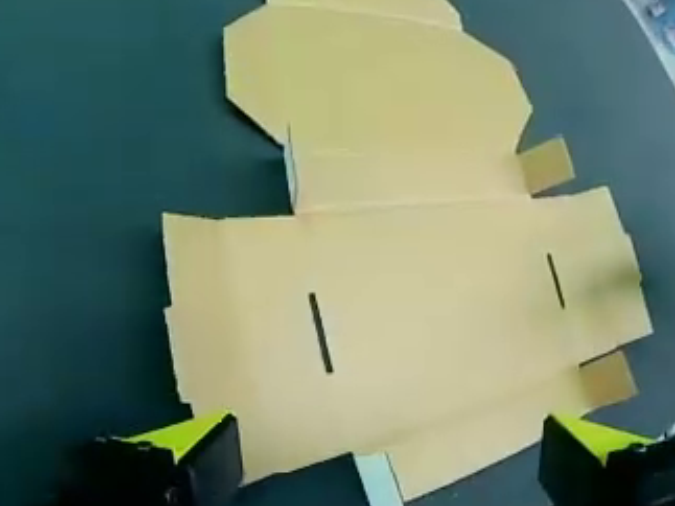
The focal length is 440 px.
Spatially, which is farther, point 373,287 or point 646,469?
point 373,287

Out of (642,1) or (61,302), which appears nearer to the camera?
(61,302)

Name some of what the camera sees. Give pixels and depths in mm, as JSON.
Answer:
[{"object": "cardboard", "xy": [389, 293], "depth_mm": 261}]

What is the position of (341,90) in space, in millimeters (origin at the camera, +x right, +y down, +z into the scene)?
(1, -113, 295)

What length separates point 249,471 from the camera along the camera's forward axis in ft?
0.669

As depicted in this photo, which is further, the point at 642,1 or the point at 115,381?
the point at 642,1

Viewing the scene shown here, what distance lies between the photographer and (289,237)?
0.251 meters

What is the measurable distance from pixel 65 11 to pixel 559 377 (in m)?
0.456

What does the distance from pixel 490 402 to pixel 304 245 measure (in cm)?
15.3

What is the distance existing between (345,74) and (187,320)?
205mm

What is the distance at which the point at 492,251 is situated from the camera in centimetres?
29.5

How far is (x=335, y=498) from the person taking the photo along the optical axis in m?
0.215

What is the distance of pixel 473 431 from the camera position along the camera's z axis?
250 mm

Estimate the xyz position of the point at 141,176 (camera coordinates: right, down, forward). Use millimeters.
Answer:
(-114, -44, 235)

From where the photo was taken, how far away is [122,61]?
0.251 meters

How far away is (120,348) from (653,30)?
388.9 cm

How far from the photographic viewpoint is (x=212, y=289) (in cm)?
21.9

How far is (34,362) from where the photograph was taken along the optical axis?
0.187 metres
